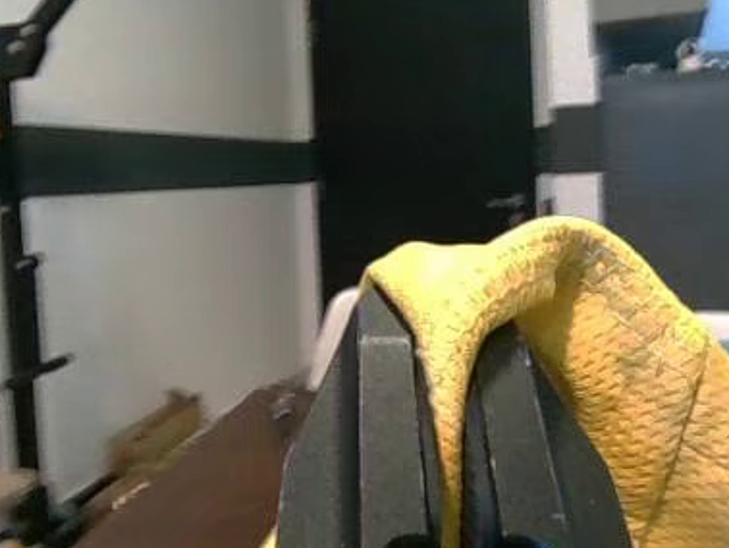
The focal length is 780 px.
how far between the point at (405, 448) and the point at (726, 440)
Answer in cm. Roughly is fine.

5

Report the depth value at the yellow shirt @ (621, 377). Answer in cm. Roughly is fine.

10

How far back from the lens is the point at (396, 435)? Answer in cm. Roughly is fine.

7

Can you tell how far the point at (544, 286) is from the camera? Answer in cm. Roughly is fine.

9

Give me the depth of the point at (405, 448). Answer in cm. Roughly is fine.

7

